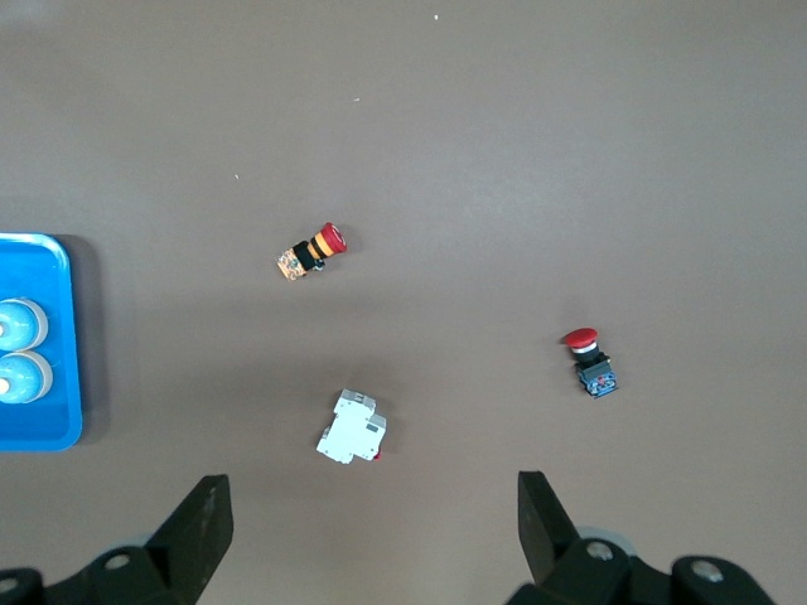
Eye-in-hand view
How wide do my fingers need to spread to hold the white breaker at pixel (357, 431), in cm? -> About 6.0 cm.
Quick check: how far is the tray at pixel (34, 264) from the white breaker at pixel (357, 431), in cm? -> About 44.1 cm.
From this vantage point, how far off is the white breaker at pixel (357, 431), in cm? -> About 57.6 cm.
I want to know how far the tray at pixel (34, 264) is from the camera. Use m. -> About 0.586 m.
